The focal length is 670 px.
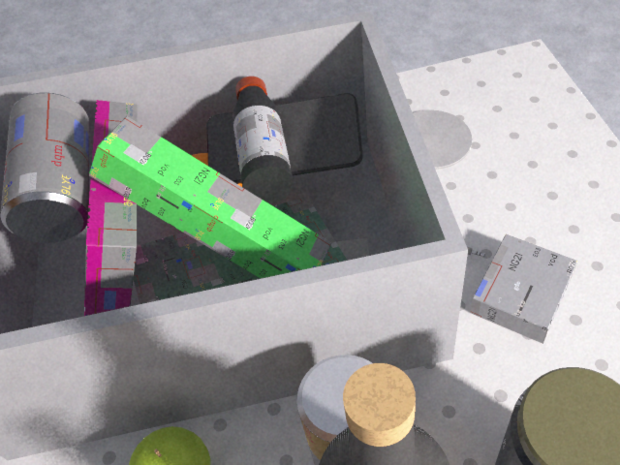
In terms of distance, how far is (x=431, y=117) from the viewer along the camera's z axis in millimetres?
798

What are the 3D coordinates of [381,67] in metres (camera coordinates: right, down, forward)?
(0.064, -0.149, 0.607)

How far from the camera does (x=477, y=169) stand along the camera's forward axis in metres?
0.746

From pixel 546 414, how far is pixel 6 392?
385mm

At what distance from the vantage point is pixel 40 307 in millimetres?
691

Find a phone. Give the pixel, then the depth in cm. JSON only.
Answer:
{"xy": [306, 136], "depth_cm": 65.5}

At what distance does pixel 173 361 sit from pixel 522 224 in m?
0.383

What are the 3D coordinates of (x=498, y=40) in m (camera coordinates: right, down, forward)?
(0.640, -0.654, 2.262)

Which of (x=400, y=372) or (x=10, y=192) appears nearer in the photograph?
(x=400, y=372)

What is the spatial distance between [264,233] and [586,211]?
0.357 meters

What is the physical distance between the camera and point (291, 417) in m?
0.594

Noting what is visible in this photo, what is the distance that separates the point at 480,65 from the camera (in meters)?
0.853

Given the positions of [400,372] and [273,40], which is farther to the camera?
[273,40]

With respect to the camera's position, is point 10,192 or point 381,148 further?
point 381,148

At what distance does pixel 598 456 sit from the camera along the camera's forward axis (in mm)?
406

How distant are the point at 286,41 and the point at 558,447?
43.9 centimetres

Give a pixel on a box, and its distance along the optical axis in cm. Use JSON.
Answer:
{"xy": [109, 228], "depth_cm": 53.9}

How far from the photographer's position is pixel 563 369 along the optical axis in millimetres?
443

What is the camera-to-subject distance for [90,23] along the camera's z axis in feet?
8.357
